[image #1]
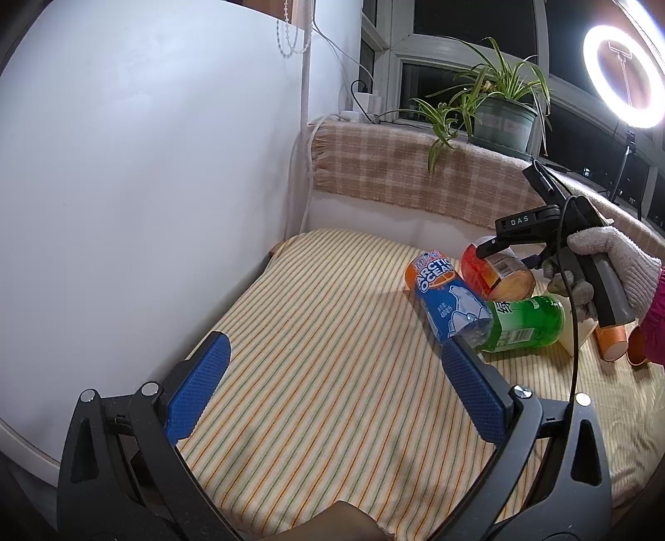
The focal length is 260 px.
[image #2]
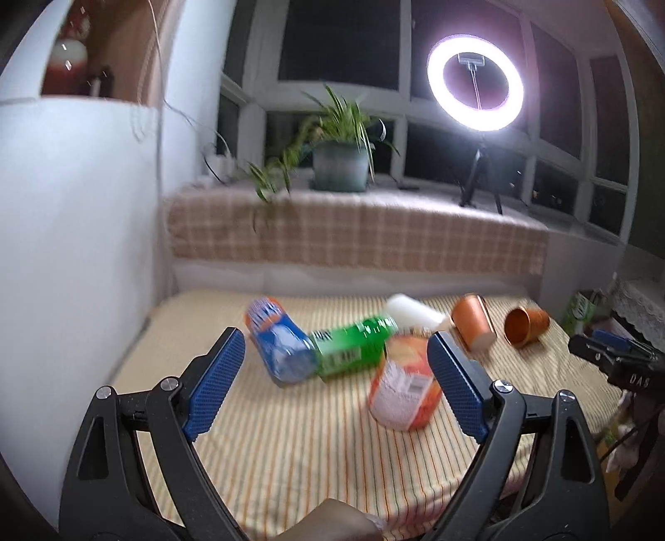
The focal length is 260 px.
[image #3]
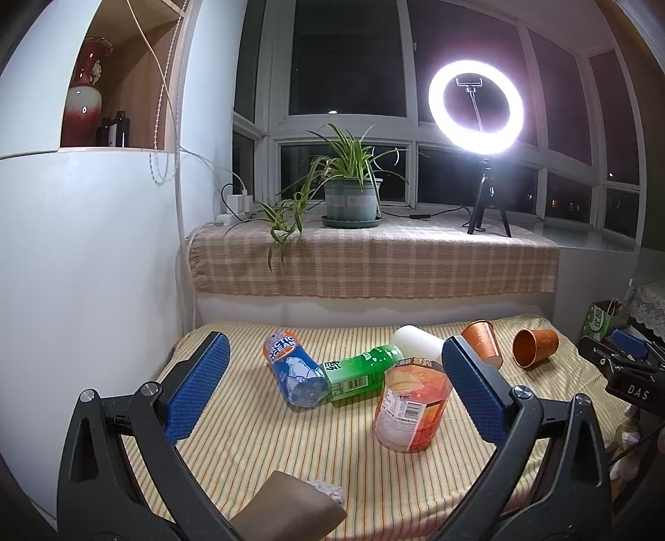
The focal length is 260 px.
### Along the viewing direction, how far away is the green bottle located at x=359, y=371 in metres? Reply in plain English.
Maybe 0.330m.

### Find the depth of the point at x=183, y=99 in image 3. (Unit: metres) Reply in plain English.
The camera is 0.420m from the point at x=183, y=99 in image 3.

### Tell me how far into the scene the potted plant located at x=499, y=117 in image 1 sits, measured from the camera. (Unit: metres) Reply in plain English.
Around 0.362m.

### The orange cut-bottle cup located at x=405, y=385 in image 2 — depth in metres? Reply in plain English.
Somewhere near 0.215m.

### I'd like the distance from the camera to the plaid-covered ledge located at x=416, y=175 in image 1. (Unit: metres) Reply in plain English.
It's about 0.402m away.

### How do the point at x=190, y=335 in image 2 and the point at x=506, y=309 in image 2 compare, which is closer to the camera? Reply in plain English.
Going with the point at x=190, y=335 in image 2.

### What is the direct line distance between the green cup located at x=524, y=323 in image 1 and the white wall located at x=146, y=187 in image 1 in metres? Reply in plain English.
Around 0.418m.

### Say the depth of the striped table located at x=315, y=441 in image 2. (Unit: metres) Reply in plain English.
0.227m.

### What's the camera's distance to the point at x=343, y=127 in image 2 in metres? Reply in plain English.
Close to 0.511m.

